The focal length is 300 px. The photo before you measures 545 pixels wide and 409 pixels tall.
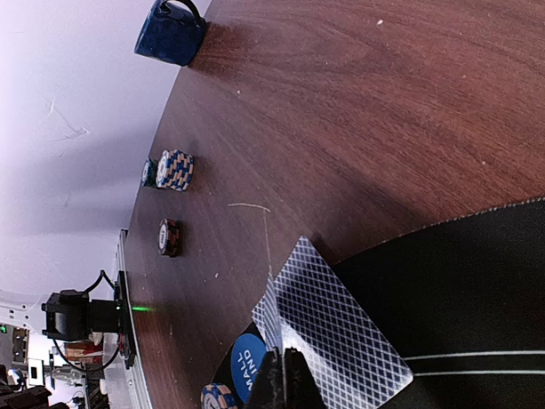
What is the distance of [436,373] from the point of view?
0.082 meters

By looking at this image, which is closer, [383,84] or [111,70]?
[383,84]

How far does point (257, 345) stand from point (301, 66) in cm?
17.2

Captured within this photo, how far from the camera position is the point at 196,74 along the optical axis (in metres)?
0.366

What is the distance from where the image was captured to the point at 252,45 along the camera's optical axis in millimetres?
244

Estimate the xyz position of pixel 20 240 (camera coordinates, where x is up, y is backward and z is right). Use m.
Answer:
(-0.086, -0.538, -0.596)

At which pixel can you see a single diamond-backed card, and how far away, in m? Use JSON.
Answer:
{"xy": [333, 342], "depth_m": 0.118}

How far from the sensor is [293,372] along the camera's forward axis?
0.076m

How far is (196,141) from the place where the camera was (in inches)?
12.12

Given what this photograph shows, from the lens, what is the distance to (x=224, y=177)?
0.779ft

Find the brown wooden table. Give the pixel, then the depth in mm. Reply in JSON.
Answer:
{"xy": [391, 107], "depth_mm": 120}

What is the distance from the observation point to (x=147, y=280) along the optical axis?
0.394 meters

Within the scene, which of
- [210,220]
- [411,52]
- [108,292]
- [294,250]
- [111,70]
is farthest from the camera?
[108,292]

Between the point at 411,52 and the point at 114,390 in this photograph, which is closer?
the point at 411,52

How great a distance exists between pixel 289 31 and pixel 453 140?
15.7 centimetres

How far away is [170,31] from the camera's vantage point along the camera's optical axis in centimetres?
34.9

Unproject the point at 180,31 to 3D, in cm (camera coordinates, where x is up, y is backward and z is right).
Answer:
(23.7, -35.6, -12.9)

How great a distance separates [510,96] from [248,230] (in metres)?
0.164

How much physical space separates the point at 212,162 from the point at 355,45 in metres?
0.164
